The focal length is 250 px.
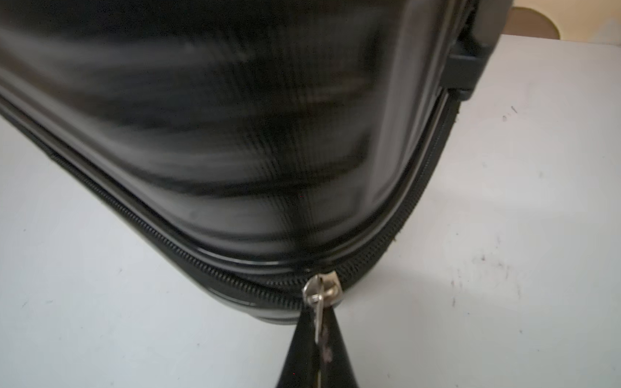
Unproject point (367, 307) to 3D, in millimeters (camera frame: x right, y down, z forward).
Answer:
(42, 78, 186)

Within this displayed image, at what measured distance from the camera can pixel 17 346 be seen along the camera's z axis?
0.173m

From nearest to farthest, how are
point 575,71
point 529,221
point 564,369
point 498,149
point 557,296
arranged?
point 564,369, point 557,296, point 529,221, point 498,149, point 575,71

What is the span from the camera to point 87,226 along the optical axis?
223mm

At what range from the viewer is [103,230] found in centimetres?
22.1

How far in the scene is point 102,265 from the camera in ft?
0.668

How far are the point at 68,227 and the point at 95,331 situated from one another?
103mm

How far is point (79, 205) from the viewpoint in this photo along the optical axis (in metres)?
0.235

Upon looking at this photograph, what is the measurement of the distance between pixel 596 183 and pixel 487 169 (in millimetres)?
101

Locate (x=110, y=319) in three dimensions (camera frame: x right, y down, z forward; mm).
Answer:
(-147, 85, 182)

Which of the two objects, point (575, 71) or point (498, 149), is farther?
point (575, 71)

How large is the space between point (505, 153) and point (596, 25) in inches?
13.89

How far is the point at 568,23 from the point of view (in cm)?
39.8

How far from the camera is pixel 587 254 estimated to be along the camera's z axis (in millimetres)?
207

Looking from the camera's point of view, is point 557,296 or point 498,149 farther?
point 498,149

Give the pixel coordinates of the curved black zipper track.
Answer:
[184,253]

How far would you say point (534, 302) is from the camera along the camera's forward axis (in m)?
0.187

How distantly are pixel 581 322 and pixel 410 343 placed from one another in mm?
124
